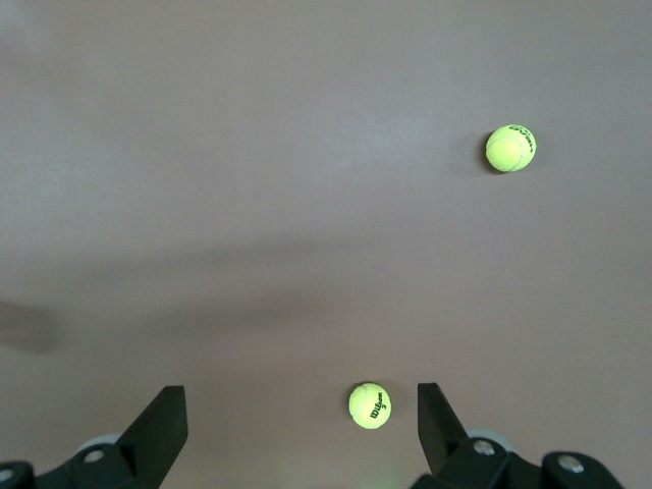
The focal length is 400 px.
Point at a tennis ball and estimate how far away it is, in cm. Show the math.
Location: (369, 405)
Edge pixels: (370, 382), (370, 429)
Span in the image = 429 - 382 = 47 px
Real span ~ 7.0 cm
Depth = focal length * real span / span in the image = 400 * 7.0 / 47 = 59.6 cm
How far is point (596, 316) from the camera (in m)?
0.641
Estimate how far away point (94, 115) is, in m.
0.602
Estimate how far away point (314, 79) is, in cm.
59.0
